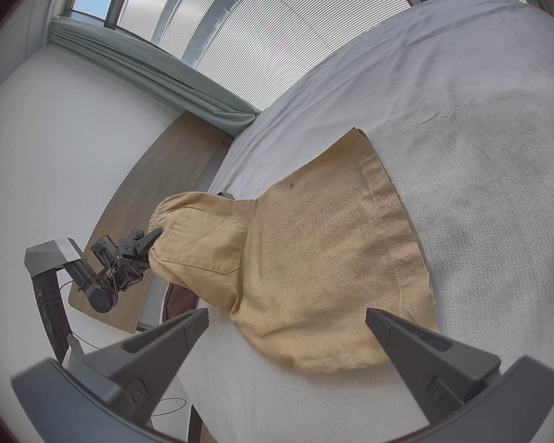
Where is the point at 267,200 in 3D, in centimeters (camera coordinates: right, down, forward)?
(-1.7, -3.9, 31.1)

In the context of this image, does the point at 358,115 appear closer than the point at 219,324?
Yes

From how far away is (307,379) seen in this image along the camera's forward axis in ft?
0.397

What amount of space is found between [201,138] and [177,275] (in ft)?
4.080

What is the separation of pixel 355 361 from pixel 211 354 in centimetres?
27.1

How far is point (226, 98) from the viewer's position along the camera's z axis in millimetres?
1049

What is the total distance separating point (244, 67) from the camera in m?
0.902

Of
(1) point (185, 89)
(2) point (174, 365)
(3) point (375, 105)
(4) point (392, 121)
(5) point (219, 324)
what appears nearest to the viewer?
(2) point (174, 365)

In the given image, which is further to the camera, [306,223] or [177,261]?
[177,261]

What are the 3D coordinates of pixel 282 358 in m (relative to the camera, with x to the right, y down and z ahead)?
(0.004, 0.131, 0.137)

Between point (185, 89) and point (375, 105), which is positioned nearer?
point (375, 105)

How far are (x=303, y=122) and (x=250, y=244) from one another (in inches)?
13.27

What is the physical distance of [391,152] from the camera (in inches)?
6.41

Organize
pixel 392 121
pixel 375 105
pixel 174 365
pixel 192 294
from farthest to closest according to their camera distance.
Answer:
pixel 192 294
pixel 375 105
pixel 392 121
pixel 174 365

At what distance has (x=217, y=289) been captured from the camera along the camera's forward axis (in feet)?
0.811

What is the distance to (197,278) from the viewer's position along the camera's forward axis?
0.244 meters

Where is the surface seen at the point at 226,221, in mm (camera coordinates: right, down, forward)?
(-92, 1, 307)

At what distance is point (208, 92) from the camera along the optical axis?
39.41 inches

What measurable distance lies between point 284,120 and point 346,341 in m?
0.616

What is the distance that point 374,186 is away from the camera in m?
0.160

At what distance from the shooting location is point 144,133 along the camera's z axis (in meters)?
0.944

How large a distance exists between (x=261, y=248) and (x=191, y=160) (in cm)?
109.9

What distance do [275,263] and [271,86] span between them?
4.174ft
